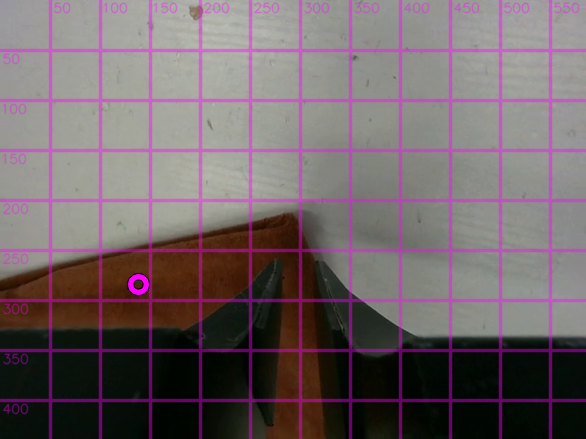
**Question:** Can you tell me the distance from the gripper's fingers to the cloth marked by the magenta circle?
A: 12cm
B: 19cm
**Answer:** A

